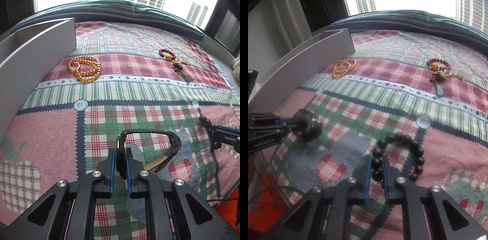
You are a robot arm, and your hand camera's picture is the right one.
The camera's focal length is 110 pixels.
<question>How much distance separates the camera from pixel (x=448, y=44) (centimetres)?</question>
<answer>Estimated at 30.7 cm.</answer>
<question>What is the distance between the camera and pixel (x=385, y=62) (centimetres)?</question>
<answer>About 27.2 cm from the camera.</answer>
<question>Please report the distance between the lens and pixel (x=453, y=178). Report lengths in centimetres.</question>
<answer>Maybe 10.3 cm.</answer>
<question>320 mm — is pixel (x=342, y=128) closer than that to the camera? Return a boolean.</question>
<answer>True</answer>
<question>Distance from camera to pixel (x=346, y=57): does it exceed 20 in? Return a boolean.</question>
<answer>False</answer>
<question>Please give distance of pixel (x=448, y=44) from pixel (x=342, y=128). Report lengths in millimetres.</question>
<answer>Roughly 522 mm in a straight line.</answer>
